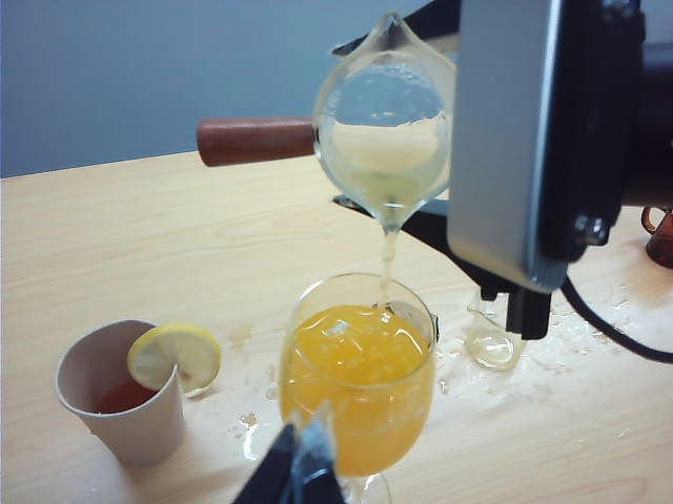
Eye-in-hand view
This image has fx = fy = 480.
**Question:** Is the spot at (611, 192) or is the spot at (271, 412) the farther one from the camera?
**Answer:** the spot at (271, 412)

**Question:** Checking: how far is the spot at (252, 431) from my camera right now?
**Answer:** 379 mm

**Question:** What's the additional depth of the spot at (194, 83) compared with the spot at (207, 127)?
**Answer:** 531 mm

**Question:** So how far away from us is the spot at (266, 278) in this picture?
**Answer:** 502 mm

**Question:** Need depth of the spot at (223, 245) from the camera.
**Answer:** 536 mm

